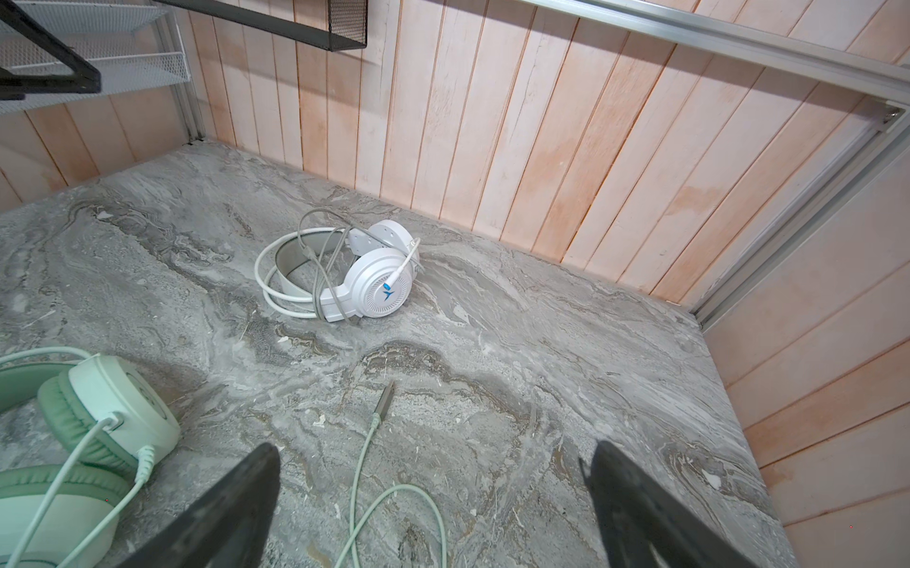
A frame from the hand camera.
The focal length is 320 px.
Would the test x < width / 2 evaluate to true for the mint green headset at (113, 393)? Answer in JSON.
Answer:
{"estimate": "yes"}
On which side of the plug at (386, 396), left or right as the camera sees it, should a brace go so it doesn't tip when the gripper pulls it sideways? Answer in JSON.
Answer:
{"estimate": "right"}
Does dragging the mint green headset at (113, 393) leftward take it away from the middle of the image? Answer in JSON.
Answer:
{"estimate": "yes"}
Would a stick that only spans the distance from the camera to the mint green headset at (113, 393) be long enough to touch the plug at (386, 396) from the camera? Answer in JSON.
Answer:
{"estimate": "no"}
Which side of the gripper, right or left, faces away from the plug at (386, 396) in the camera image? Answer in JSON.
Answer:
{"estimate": "right"}
